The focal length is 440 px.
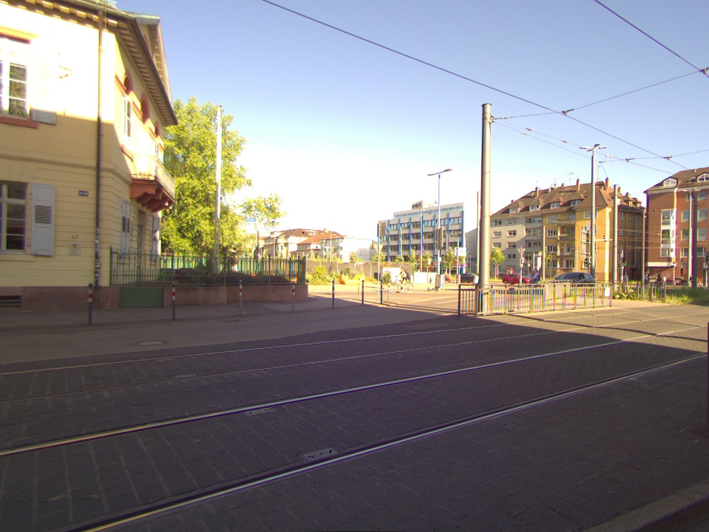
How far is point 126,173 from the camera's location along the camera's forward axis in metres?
16.1

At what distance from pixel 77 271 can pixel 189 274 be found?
3422 mm

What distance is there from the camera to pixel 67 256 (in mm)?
13442

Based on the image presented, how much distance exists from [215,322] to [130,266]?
26.9 ft

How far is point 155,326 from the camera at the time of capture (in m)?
10.4

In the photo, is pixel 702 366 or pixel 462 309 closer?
pixel 702 366

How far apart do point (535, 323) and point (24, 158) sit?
15.1m

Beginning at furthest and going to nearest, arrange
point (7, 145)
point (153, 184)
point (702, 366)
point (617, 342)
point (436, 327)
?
point (153, 184) > point (7, 145) > point (436, 327) > point (617, 342) > point (702, 366)

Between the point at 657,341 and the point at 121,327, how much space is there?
1157 centimetres

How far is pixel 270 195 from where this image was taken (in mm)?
60490

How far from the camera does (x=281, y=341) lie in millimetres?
8113

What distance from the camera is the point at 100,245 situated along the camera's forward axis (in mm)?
13913

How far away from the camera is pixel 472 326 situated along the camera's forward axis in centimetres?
1045

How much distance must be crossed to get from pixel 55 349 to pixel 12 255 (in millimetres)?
7444

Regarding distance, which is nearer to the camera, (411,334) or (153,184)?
(411,334)

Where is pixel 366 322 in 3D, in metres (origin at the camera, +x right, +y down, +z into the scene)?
(0.28, 1.30, 10.47)

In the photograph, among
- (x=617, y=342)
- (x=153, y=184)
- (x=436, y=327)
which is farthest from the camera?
(x=153, y=184)

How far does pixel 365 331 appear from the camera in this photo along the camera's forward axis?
30.7ft

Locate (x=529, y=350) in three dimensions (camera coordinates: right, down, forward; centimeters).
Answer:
(303, 141, 750)

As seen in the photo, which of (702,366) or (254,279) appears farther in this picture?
(254,279)

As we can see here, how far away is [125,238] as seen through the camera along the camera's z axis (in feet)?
53.0

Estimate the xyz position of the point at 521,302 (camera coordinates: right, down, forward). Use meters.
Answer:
(6.78, 1.43, 17.60)

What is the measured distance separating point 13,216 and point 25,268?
152 centimetres
